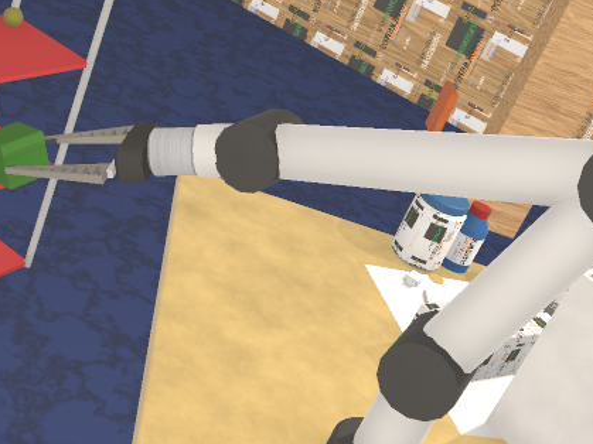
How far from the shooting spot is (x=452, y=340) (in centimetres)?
83.9

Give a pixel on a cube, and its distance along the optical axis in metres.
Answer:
[12,153], 1.003 metres

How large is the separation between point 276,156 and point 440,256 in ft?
1.626

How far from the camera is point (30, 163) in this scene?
3.358ft

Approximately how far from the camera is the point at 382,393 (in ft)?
2.854

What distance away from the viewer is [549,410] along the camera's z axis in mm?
1056

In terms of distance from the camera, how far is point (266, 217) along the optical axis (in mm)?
1333

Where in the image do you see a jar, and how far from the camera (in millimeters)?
(429,229), 1340 millimeters

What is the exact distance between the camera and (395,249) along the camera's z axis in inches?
54.34

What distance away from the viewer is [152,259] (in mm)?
2481

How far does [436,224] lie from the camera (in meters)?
1.334

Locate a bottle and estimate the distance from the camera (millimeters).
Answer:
[469, 238], 1385 millimeters

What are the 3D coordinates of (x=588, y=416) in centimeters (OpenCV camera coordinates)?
(30.8, 20.5, 102.6)

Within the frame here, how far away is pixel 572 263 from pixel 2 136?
2.008ft

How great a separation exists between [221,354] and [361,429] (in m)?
0.186

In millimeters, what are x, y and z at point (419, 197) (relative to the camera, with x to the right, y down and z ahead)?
(175, -36, 1352)
